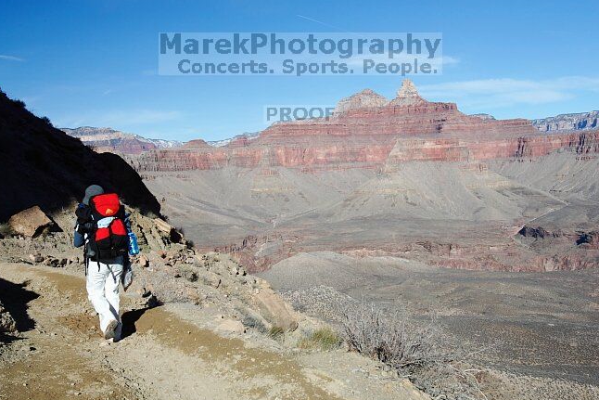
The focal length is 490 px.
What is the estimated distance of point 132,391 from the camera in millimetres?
4657

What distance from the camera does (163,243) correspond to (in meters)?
13.8

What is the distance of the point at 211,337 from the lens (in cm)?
590

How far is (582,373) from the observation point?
52.0ft

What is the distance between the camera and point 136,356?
18.1 ft

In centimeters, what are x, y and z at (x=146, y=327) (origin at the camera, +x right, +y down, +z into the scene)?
(-200, 165, 634)

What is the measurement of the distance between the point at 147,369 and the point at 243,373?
105 centimetres

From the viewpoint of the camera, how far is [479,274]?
38511mm

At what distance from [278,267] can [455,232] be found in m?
33.8

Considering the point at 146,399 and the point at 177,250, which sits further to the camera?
the point at 177,250

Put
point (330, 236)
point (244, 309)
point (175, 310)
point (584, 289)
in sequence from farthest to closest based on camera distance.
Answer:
1. point (330, 236)
2. point (584, 289)
3. point (244, 309)
4. point (175, 310)

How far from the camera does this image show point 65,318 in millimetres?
6568

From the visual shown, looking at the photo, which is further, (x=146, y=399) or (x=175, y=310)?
(x=175, y=310)

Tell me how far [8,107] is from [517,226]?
241ft

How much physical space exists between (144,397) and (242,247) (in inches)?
2050

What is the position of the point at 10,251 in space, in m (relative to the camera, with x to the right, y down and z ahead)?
(-5.95, 1.07, 10.02)

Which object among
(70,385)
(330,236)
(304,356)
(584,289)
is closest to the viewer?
(70,385)

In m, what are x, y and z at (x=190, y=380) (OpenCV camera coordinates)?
(-1.13, 1.88, 5.07)

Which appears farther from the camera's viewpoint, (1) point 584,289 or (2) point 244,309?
(1) point 584,289

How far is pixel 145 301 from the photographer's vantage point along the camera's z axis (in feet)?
24.5

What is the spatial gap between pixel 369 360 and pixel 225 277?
668 centimetres

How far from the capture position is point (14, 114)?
17.9 meters

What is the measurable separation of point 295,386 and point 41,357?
267 centimetres
